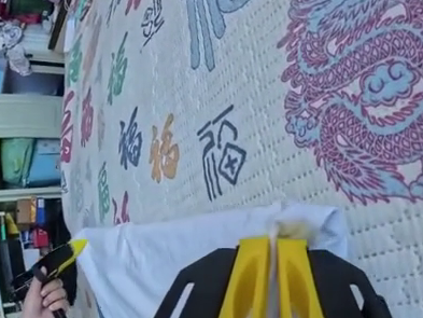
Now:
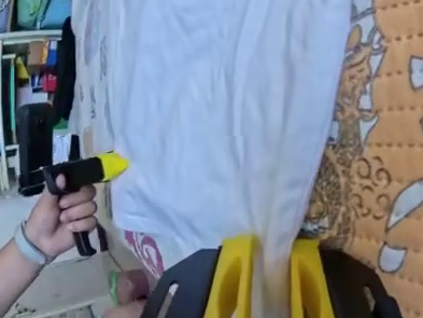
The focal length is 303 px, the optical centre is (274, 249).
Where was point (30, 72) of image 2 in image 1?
[20, 229]
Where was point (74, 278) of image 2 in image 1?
out of view
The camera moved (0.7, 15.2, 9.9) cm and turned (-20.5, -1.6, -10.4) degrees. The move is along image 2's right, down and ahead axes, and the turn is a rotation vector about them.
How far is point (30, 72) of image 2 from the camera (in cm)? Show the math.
In image 1: (20, 229)
Lens distortion: too large to triangulate
Estimated depth ≈ 158.6 cm
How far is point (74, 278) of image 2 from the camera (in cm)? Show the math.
In image 1: out of view, so can't triangulate
Estimated depth ≈ 227.3 cm
